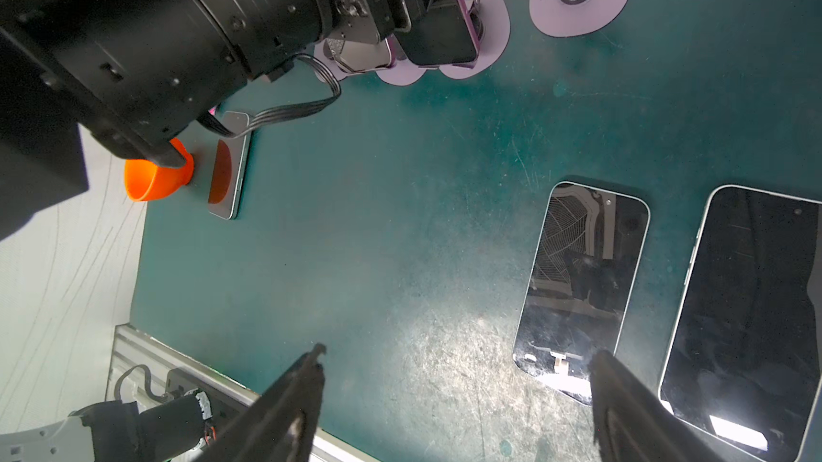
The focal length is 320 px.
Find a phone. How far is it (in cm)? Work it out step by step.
Location: (776, 251)
Endpoints: (722, 440), (791, 196)
Apparent size = sqrt((791 - 722)^2 + (440 - 196)^2) = 254 px
Actual size: about 14.8 cm
Distance from the camera = focal length * actual size / apparent size = 320 * 14.8 / 254 = 18.6 cm
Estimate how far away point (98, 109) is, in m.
0.119
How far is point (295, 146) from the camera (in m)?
0.427
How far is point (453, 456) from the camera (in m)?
0.285
